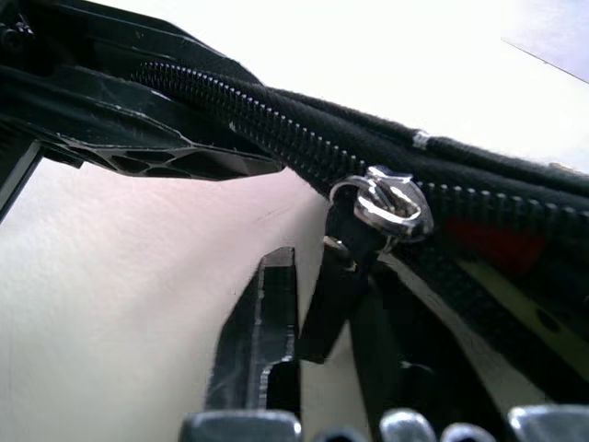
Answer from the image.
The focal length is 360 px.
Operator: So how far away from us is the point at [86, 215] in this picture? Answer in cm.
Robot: approx. 18.1cm
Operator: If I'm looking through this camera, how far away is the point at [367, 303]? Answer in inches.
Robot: approx. 3.1in
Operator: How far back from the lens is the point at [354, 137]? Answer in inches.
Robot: approx. 2.6in
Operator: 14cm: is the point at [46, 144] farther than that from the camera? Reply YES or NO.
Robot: NO
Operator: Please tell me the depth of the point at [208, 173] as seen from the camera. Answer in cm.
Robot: approx. 9.6cm
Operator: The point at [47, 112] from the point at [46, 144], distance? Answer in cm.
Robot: approx. 1.2cm
